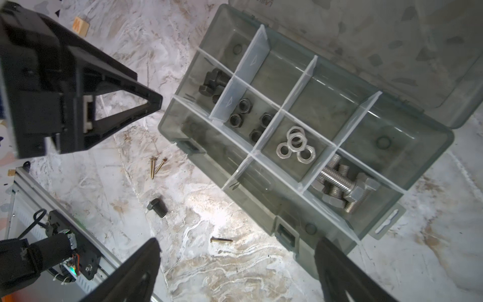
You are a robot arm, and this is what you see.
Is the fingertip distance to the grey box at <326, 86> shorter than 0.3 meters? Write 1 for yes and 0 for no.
1
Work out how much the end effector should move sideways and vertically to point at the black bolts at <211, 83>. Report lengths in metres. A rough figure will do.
0.04 meters left, then 0.05 meters up.
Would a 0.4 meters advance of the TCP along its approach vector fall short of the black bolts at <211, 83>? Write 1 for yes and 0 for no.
0
